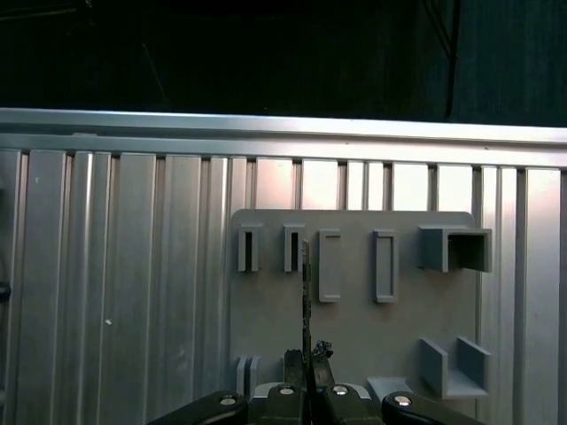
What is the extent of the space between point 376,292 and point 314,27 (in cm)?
107.6

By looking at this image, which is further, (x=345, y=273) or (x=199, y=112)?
(x=199, y=112)

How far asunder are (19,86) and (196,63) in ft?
1.844

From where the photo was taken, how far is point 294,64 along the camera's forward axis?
1.118m

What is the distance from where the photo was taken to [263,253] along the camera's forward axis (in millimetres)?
296

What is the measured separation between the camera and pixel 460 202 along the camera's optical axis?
30.6 cm

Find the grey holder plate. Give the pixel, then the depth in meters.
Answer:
[355, 332], 0.295 meters

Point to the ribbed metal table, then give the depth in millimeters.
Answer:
(132, 266), 299 millimeters

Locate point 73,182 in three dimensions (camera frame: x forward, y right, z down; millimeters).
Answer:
(302, -181, -30)

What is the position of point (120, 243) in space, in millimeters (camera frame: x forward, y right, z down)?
(300, -138, 22)

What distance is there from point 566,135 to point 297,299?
0.279 metres

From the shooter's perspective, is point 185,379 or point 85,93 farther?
point 85,93

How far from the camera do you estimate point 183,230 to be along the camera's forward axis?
0.301 meters

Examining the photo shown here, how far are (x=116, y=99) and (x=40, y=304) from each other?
0.978 m

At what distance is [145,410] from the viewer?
0.976 feet

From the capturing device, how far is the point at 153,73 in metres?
1.111

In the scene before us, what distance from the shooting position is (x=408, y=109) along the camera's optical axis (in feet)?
3.658

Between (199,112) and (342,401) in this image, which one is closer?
(342,401)

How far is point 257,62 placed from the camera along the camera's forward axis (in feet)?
3.663
